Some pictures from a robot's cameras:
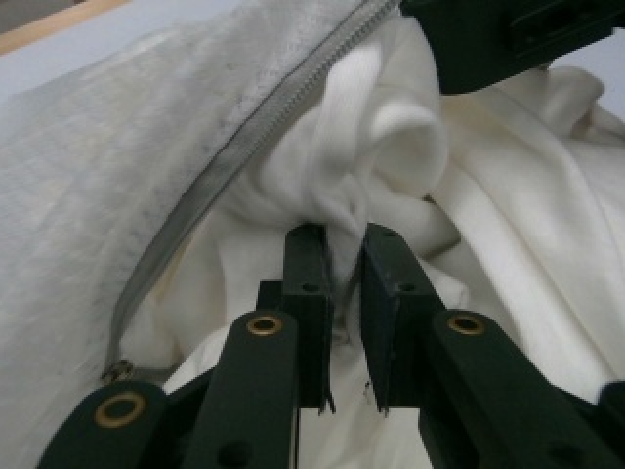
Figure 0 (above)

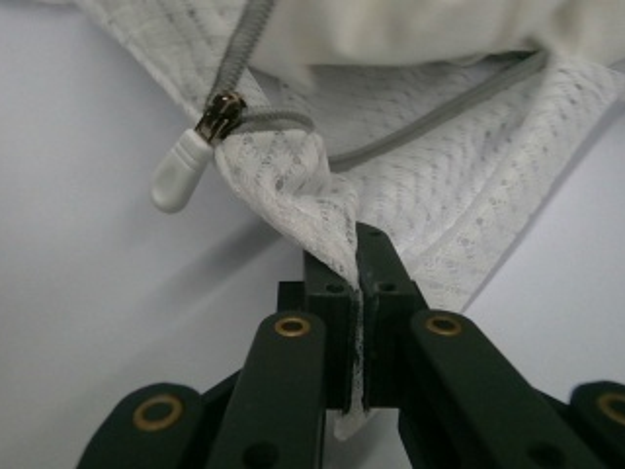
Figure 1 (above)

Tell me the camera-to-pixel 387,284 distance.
7.8 cm
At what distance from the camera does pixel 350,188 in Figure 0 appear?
9.2 cm
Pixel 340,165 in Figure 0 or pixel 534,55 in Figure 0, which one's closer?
Pixel 340,165 in Figure 0
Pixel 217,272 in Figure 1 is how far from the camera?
11.4 cm
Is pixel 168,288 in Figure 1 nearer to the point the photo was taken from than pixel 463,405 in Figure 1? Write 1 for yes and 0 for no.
0
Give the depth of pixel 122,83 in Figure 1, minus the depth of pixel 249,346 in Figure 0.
8.3 cm
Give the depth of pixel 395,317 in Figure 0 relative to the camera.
7.6 cm
